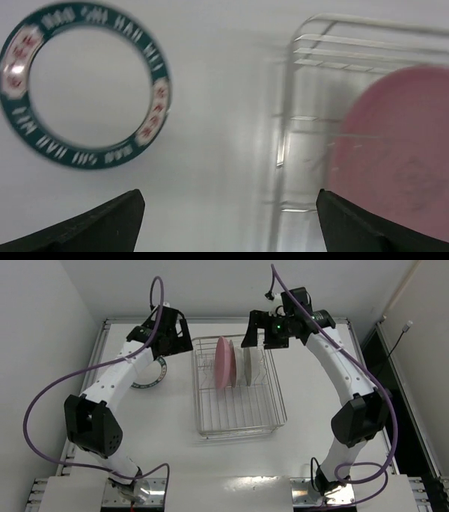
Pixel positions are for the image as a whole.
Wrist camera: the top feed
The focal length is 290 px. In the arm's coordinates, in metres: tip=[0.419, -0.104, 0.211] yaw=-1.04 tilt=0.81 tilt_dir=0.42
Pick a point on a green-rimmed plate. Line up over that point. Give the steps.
Green-rimmed plate: pixel (84, 85)
Spot straight below the gripper: (217, 164)
Error right in the picture ≈ -0.147 m
Error up in the picture ≈ 0.091 m
Picture right, in the arm's axes = (cos(yaw), sin(yaw)) = (cos(-1.04), sin(-1.04)) = (0.506, -0.862)
Picture up, in the arm's axes = (-sin(yaw), cos(yaw)) = (0.862, 0.506)
Move = error right × picture right + error up × picture up = -0.147 × (0.506, -0.862) + 0.091 × (0.862, 0.506) = (0.004, 0.173) m
New position = tip + move = (0.419, -0.104) + (0.004, 0.173) = (0.423, 0.069) m
Distance to move = √(0.004² + 0.173²) = 0.173 m
Lined up already (within 0.02 m)? 0.173 ≥ 0.02, so no
